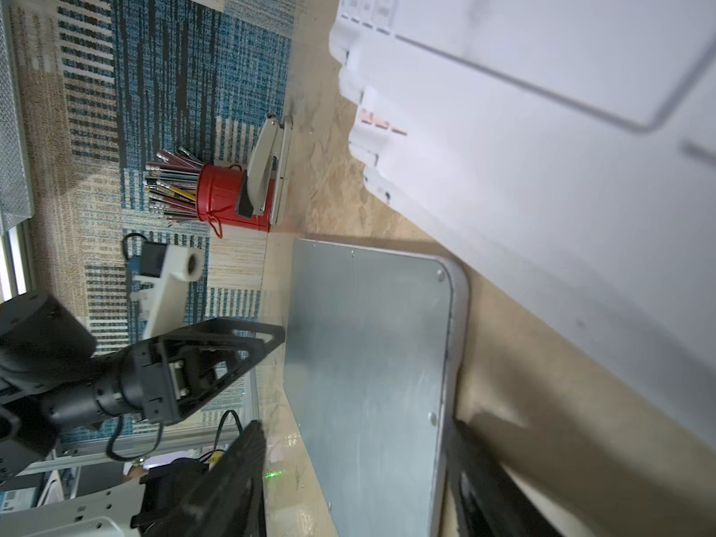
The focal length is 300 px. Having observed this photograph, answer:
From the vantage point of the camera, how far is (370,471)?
5.67 inches

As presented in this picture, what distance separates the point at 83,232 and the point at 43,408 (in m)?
0.381

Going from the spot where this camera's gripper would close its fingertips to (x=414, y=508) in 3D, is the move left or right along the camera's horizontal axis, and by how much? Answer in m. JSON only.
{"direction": "right", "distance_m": 0.021}

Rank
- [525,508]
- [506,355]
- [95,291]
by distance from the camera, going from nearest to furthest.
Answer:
[525,508] → [506,355] → [95,291]

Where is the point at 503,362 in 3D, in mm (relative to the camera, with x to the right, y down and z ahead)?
(41, 24, 85)

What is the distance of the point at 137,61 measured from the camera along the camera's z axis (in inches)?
18.14

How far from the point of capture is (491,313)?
0.294 ft

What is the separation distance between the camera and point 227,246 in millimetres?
630

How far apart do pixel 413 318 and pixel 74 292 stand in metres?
0.716

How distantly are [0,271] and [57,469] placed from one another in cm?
46.6

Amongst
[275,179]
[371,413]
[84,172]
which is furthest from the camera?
[84,172]

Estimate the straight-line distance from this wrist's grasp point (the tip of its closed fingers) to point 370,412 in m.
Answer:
0.054

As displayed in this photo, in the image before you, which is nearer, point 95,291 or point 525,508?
point 525,508

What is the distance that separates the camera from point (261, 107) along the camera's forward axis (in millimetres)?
545

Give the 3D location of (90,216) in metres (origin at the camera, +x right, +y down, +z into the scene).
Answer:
(-0.470, -0.085, 0.523)

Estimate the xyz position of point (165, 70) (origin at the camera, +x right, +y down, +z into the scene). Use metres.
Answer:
(-0.308, -0.297, 0.477)

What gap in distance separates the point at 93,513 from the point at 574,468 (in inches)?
21.44

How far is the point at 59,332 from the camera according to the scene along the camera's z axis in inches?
9.72

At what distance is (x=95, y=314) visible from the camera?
1.949 feet

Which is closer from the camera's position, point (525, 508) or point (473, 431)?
point (525, 508)

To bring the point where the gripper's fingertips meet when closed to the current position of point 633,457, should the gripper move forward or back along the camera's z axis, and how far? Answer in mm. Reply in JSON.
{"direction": "back", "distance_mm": 38}

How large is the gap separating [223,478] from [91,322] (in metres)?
0.732

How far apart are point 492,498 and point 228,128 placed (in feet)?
2.007

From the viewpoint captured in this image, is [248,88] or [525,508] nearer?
[525,508]

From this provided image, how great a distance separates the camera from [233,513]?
71 mm

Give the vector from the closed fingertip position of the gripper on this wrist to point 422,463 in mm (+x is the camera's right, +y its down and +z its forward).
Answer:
(24, 16, 14)

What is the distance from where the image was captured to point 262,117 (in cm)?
55.3
